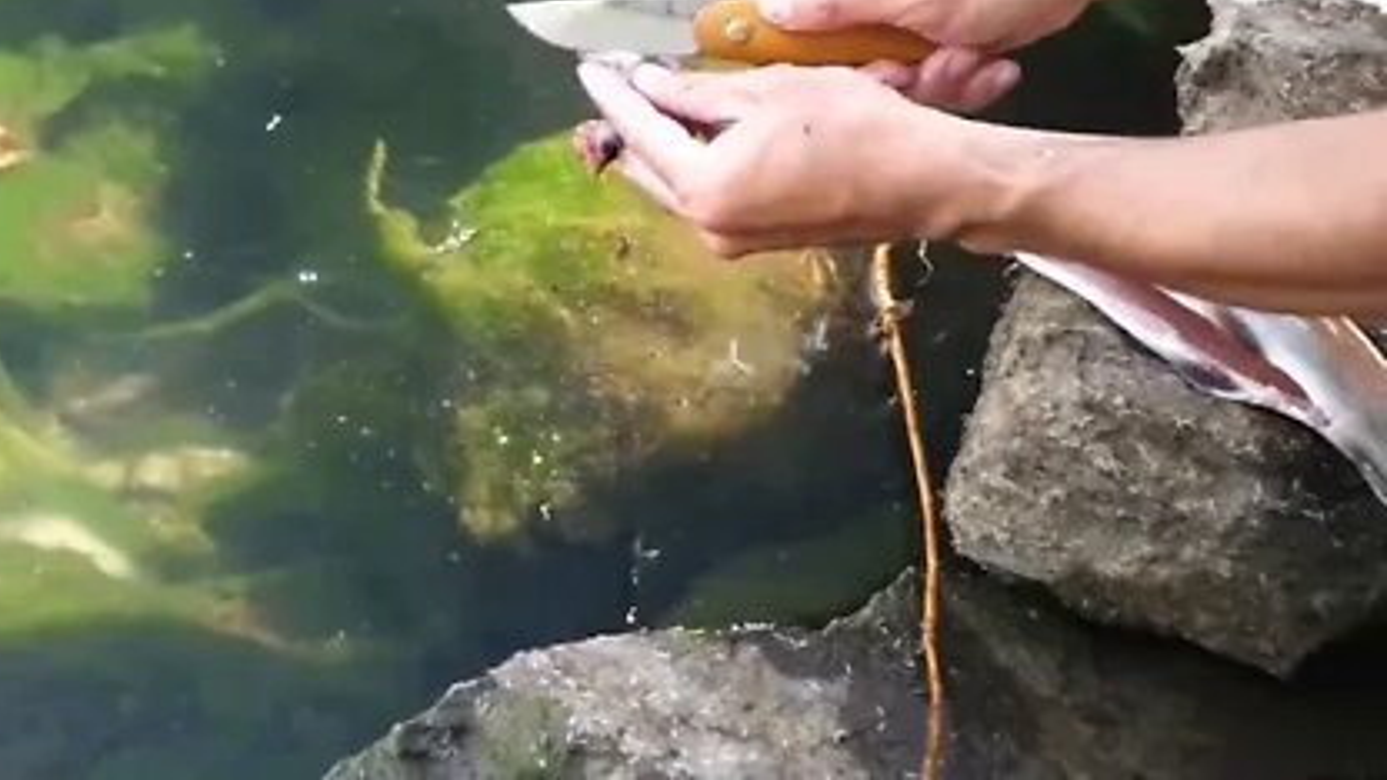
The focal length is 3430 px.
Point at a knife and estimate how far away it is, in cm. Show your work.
Pixel: (705, 31)
Edge pixels: (511, 15), (935, 48)
Size in the image = sqrt((935 - 511)^2 + (48 - 15)^2) = 425 px
True size ≈ 19.5 cm
Depth = focal length * true size / size in the image = 3430 * 19.5 / 425 = 157.4 cm
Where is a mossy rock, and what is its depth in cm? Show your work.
Pixel: (588, 338)
Edge pixels: (421, 331), (805, 351)
Size in the image = sqrt((805 - 421)^2 + (351 - 331)^2) = 385 px
True size ≈ 20.6 cm
Depth = focal length * true size / size in the image = 3430 * 20.6 / 385 = 183.5 cm
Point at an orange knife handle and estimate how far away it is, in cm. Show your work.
Pixel: (798, 48)
Edge pixels: (695, 31), (931, 51)
Size in the image = sqrt((931 - 695)^2 + (51 - 31)^2) = 237 px
True size ≈ 10.8 cm
Depth = focal length * true size / size in the image = 3430 * 10.8 / 237 = 156.3 cm
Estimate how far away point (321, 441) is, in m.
1.796
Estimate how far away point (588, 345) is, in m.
1.834
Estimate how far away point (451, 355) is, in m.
1.831
